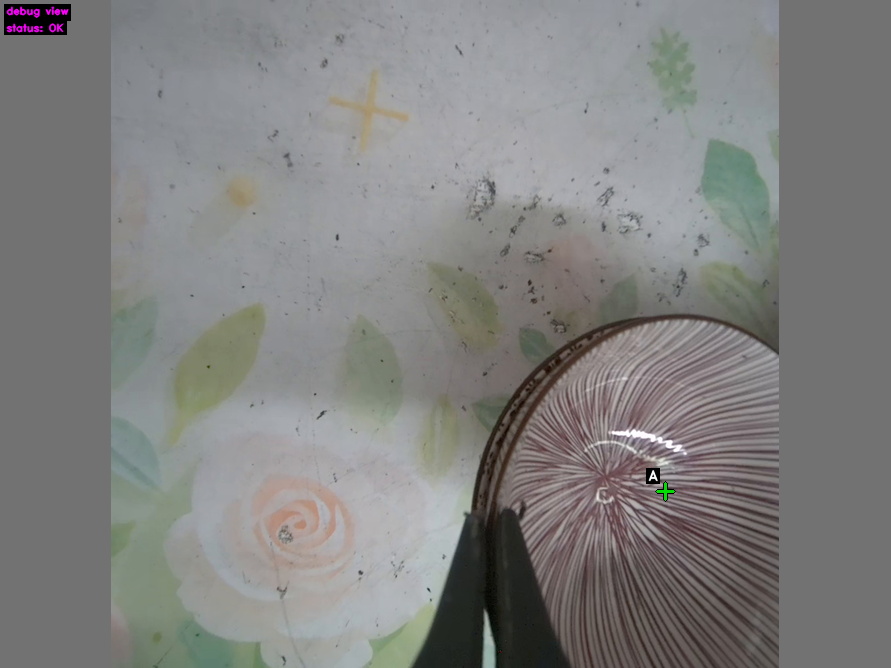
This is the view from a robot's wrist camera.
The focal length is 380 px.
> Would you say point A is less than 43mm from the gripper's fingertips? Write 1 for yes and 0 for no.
0
